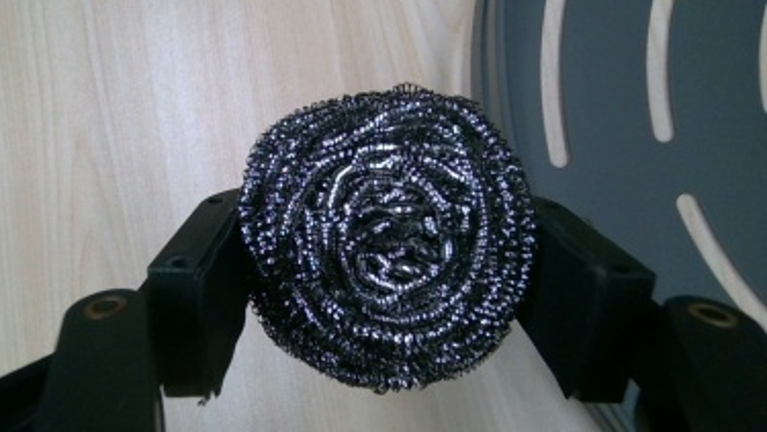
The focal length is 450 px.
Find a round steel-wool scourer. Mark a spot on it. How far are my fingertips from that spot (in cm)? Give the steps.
Where the fingertips would meet: pixel (367, 212), depth ≈ 11.2 cm
Round steel-wool scourer: pixel (389, 216), depth ≈ 6.4 cm
Ahead = object depth − fingertip depth = 6.4 − 11.2 = -4.8 cm
Right of the fingertips ≈ -0.1 cm
Down from the fingertips ≈ -0.2 cm
Total distance = √(ahead² + right² + down²) = √((-4.8)² + (-0.1)² + (-0.2)²) = 4.8 cm
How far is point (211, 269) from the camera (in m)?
0.066
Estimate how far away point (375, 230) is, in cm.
6.4
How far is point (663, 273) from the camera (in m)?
0.167
